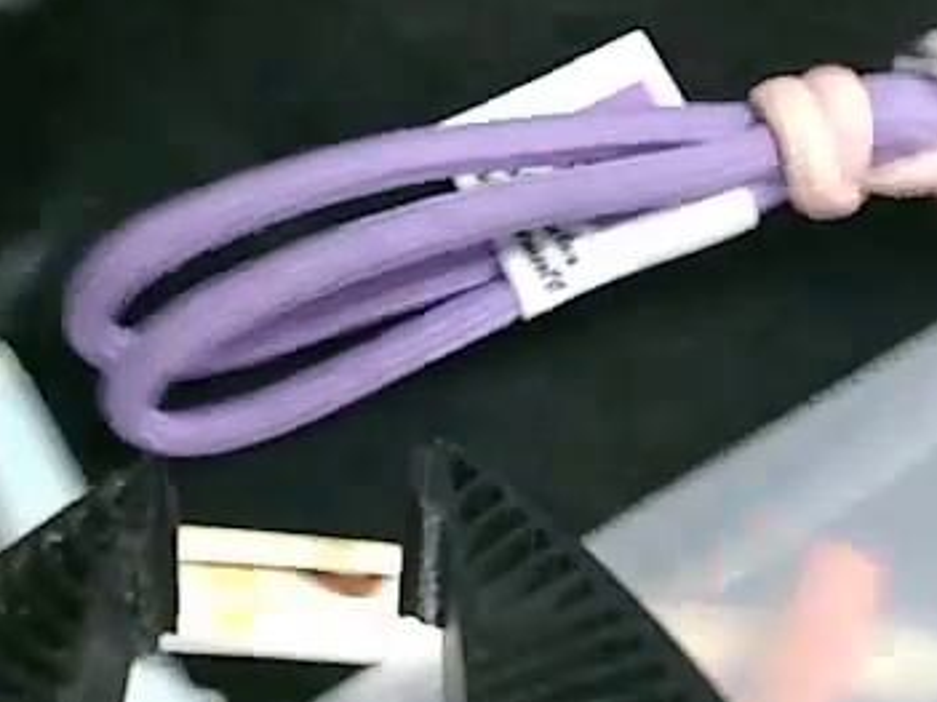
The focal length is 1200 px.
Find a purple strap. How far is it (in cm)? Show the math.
Position in the image: (412, 265)
Edges: (103, 374), (696, 104)
Size in pixels = √((696 − 103)² + (374 − 104)²) = 652 px
True size ≈ 7.6 cm
Depth = focal length × true size / size in pixels = 1200 × 7.6 / 652 = 14.0 cm
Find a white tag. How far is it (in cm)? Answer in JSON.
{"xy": [553, 265], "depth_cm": 14.2}
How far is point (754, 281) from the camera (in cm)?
15.7
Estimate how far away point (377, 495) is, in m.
0.153
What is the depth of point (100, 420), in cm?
15.0
